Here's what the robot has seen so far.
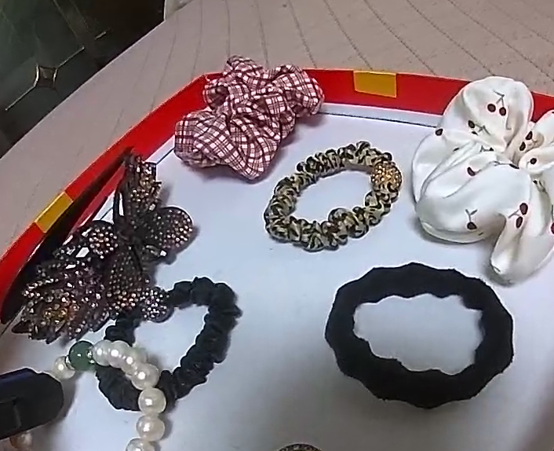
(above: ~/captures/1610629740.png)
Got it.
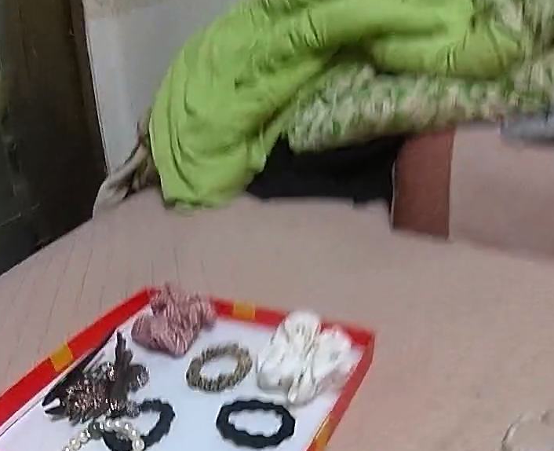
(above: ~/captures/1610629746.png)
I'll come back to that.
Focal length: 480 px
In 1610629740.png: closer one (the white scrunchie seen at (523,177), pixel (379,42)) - the white scrunchie seen at (523,177)
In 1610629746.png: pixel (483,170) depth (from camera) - 69.9 cm
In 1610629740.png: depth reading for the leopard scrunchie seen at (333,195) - 21.4 cm
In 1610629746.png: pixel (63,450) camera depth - 31.9 cm
